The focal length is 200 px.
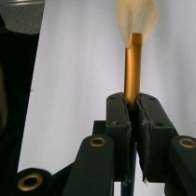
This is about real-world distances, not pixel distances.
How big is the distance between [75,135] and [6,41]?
279 millimetres

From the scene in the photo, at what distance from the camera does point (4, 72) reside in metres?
0.363

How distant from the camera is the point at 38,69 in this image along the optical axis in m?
0.247

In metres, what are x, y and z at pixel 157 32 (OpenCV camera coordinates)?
(0.072, -0.080, 0.239)

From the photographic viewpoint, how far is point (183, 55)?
22.1cm

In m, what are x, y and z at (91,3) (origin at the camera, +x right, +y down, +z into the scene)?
(-0.008, -0.130, 0.276)

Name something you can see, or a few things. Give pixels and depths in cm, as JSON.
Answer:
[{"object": "brush", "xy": [134, 48], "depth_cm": 9.3}]

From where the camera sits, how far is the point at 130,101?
0.103m

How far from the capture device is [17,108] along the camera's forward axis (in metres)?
0.351

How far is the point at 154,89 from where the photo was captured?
21.2 cm

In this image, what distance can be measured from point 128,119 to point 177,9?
22.3 cm

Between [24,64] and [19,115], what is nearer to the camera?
[19,115]

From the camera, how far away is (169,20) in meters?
0.243

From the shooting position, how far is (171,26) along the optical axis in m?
0.239

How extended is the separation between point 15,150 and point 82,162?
11.72 inches

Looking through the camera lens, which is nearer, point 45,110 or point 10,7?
point 45,110

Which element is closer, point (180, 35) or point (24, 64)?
point (180, 35)

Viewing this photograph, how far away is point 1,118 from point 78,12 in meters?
0.206
